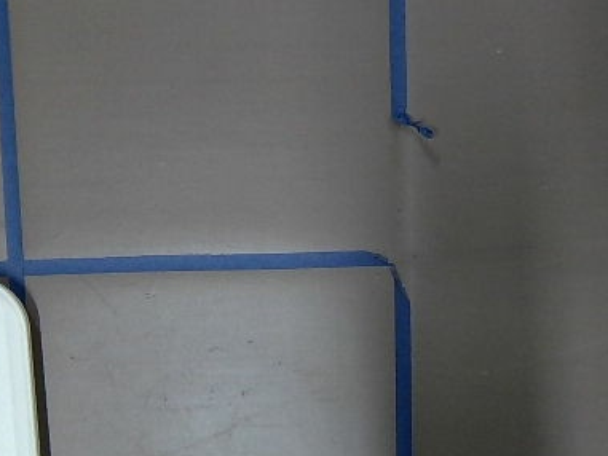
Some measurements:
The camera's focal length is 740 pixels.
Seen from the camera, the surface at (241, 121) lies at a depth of four hundred fifty-nine millimetres.
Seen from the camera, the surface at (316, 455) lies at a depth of four hundred sixty-four millimetres.
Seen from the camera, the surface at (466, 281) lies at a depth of four hundred fifty-two millimetres.
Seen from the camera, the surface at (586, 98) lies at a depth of four hundred forty-three millimetres.
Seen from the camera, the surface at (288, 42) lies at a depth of four hundred fifty-five millimetres.
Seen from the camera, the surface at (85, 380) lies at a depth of four hundred seventy-three millimetres.
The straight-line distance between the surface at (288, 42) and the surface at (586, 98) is one hundred eighty-five millimetres.
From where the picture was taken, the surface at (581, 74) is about four hundred forty-two millimetres away.
